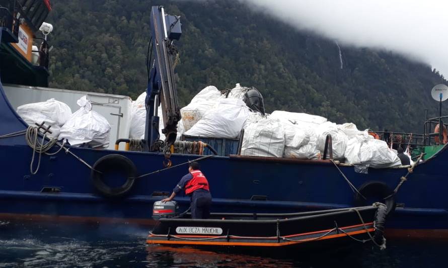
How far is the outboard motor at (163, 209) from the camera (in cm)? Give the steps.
Opposite edges: (152, 209), (177, 209)
True size ≈ 38.4 cm
Size in pixels = 177 - 152 = 25 px
Focal length ≈ 490 px
Depth = focal length * true size / size in pixels = 490 * 38.4 / 25 = 752.6 cm
